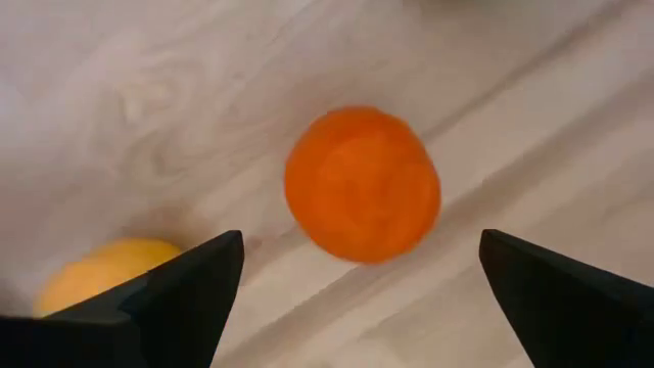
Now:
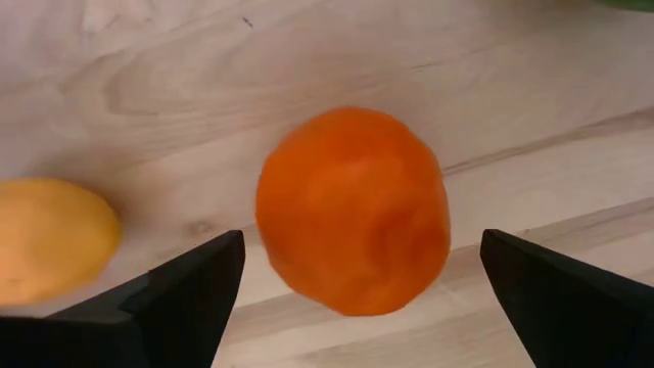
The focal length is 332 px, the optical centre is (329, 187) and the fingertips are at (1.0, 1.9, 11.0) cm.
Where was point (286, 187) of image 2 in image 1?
[305, 176]
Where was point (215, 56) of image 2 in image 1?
[223, 110]
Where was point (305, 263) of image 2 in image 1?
[334, 231]
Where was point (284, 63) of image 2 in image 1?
[275, 98]
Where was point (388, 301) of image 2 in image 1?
[403, 241]
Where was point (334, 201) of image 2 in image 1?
[342, 176]
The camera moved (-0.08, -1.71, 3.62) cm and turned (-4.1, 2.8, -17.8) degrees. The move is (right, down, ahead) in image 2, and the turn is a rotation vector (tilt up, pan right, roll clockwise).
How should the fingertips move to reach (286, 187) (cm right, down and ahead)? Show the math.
Match in image 1: (305, 176)
Lens distortion: small
Without the rotation = (305, 176) rotated by (4.1, -2.8, 17.8) degrees = (297, 143)
Parallax in y = 143 - 187 = -44 px
Pixels from centre = 143 - 187 = -44 px
Depth = (focal length * move down - pixels from centre * move ahead) / parallax = (332 * (-1.71) - (-44) * 3.62) / (-44) = (-567.72 - (-159.28)) / (-44) = -408.44 / (-44) = 9.3 cm
Right of the camera = (x - centre x) * depth / focal length = (286 - 329) * 9.3 / 332 = -1.2 cm
Down from the camera = (y - centre y) * depth / focal length = (187 - 187) * 9.3 / 332 = 0.0 cm
From the fingertips = (right, down, depth) - fingertips = (-1.2, 0.0, 9.3) - (1.0, 1.9, 11.0) = (-2.2, -1.9, -1.7) cm
If I closed now, would that point be between the fingertips? no
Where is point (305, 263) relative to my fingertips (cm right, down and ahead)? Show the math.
Match in image 1: (334, 231)
Lens distortion: small
Without the rotation = (334, 231) rotated by (4.1, -2.8, 17.8) degrees = (308, 204)
Parallax in y = 204 - 263 = -59 px
Pixels from centre = 204 - 187 = 17 px
Depth = (focal length * move down - pixels from centre * move ahead) / parallax = (332 * (-1.71) - 17 * 3.62) / (-59) = (-567.72 - 61.54) / (-59) = -629.26 / (-59) = 10.7 cm
Right of the camera = (x - centre x) * depth / focal length = (305 - 329) * 10.7 / 332 = -0.8 cm
Down from the camera = (y - centre y) * depth / focal length = (263 - 187) * 10.7 / 332 = 2.4 cm
From the fingertips = (right, down, depth) - fingertips = (-0.8, 2.4, 10.7) - (1.0, 1.9, 11.0) = (-1.8, 0.5, -0.3) cm
If I closed now, would that point be between the fingertips? yes
